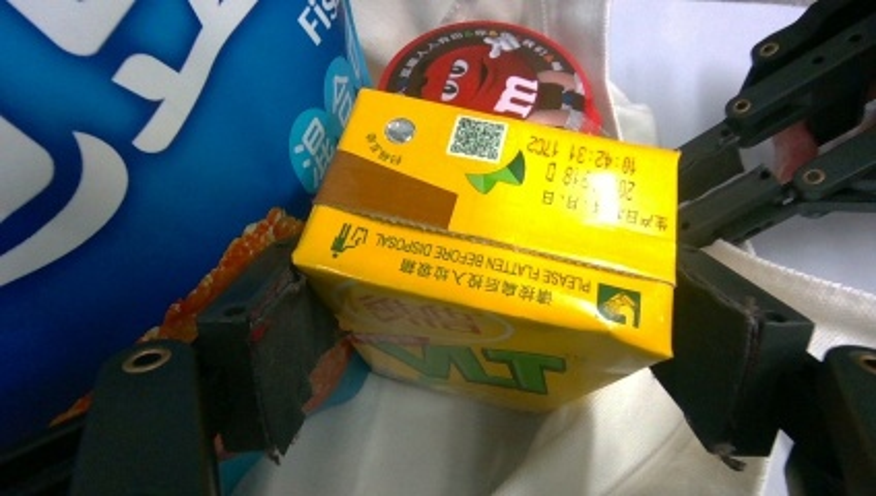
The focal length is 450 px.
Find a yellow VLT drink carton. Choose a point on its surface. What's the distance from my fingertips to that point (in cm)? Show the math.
Where the fingertips would meet: at (476, 278), depth ≈ 11.4 cm
Yellow VLT drink carton: at (484, 255), depth ≈ 7.1 cm
Ahead = object depth - fingertip depth = 7.1 - 11.4 = -4.3 cm
Right of the fingertips ≈ -0.2 cm
Down from the fingertips ≈ -0.6 cm
Distance = sqrt(ahead^2 + right^2 + down^2) = sqrt((-4.3)^2 + (-0.2)^2 + (-0.6)^2) = 4.3 cm
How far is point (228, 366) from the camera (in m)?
0.064
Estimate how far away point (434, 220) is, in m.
0.074
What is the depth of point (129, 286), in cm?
6.5
